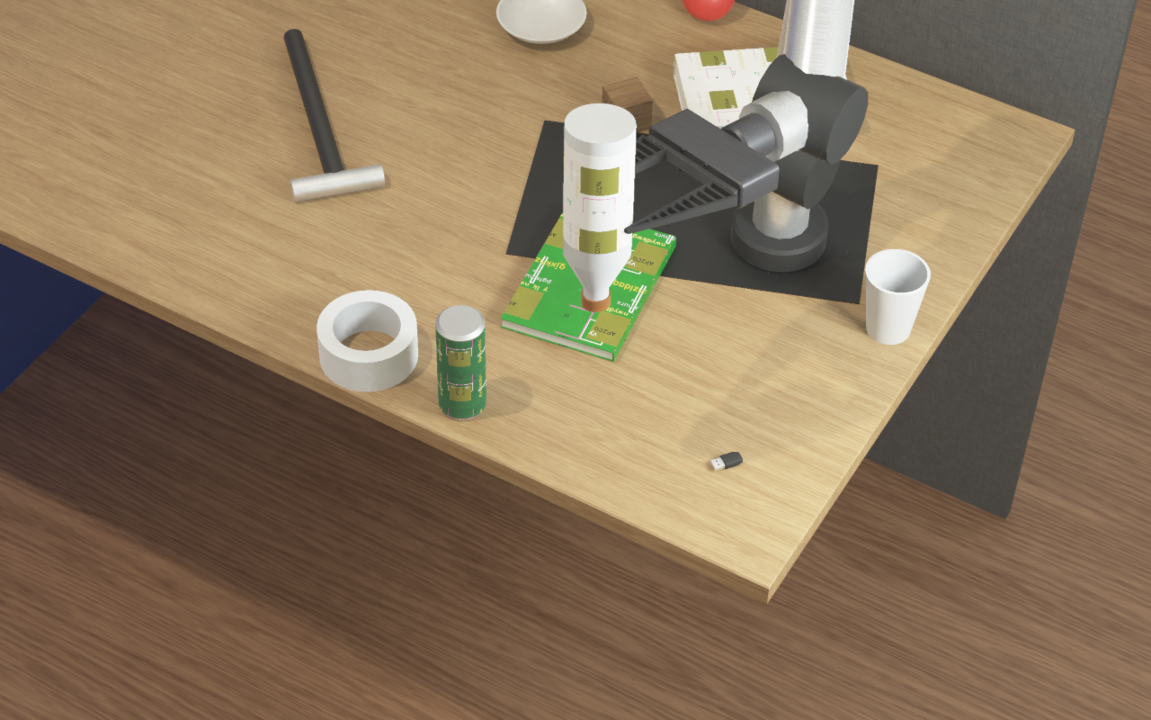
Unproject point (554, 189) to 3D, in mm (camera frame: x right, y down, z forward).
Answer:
(-26, -206, 2785)

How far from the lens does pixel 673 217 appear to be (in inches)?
88.58

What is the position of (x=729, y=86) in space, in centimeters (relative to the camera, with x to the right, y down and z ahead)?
(19.2, -34.0, 286.7)

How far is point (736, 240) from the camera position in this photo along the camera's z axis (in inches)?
106.27

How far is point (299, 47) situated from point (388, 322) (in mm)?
496

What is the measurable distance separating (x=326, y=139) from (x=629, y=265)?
0.417m

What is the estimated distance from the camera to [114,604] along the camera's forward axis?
3.438m

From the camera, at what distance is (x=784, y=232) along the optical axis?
2.677m

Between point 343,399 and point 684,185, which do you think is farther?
point 684,185

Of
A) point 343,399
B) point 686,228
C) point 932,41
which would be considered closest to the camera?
point 343,399

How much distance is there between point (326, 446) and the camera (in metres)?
3.655

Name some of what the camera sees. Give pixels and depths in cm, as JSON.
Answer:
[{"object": "cup", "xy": [894, 293], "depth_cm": 254.8}, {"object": "bottle", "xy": [598, 197], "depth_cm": 219.8}]

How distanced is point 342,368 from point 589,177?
48.1cm

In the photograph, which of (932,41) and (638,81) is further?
(932,41)

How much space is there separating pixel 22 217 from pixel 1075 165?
53.49 inches

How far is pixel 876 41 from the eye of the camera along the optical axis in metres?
3.092

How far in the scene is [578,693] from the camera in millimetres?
3345

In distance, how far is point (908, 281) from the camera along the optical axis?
261.3 centimetres
